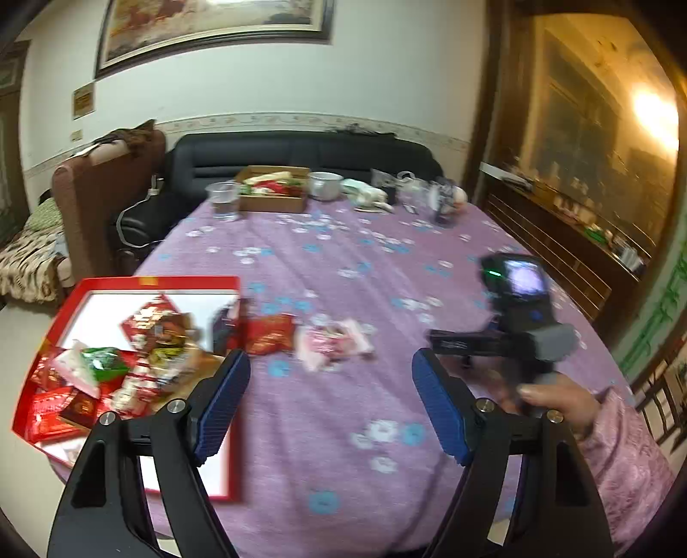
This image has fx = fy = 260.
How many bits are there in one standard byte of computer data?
There are eight bits in one standard byte.
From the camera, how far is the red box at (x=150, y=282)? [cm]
30 centimeters
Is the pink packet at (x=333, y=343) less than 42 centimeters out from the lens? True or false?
true
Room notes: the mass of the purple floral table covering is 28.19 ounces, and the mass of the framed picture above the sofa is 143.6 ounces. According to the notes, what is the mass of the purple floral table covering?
The mass of the purple floral table covering is 28.19 ounces.
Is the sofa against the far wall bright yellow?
No, the sofa against the far wall is black.
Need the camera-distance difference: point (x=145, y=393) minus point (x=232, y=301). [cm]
-17 centimeters
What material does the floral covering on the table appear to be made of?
The floral covering appears to be made of fabric.
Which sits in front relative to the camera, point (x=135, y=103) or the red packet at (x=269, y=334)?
the red packet at (x=269, y=334)
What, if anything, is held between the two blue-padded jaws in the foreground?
Nothing is held between the jaws, which are open.
